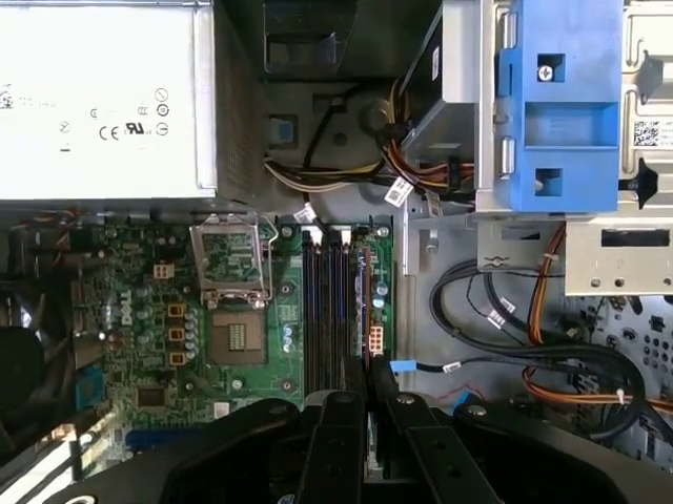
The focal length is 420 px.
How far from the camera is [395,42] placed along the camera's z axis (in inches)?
8.80

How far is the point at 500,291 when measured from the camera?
1.078 ft

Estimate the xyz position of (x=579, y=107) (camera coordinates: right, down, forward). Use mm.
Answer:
(95, -59, 161)

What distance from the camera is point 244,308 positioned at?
0.316 meters

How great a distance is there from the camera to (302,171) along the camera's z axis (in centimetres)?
30.6

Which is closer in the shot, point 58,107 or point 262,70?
point 58,107

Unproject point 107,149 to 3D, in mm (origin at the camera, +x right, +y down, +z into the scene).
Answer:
(-93, -43, 167)

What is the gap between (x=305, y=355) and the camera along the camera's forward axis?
12.36 inches

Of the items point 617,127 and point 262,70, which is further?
point 262,70

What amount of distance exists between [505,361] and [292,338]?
0.161 m

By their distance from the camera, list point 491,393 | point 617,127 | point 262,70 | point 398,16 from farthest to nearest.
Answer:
point 491,393
point 262,70
point 398,16
point 617,127

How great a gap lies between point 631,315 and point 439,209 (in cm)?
14.3

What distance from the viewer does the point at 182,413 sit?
1.053 ft

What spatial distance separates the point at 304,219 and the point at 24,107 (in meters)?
0.185

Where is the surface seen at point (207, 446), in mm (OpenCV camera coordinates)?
(-29, 42, 91)

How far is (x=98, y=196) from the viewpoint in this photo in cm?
16.8

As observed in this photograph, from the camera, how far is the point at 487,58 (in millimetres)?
162

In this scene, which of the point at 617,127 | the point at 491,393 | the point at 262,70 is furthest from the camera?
the point at 491,393

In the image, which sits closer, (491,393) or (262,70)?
(262,70)

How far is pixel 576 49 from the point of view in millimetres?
156

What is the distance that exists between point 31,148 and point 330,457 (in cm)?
17.0

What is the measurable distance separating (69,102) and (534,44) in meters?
0.184

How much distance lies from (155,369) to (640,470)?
314mm
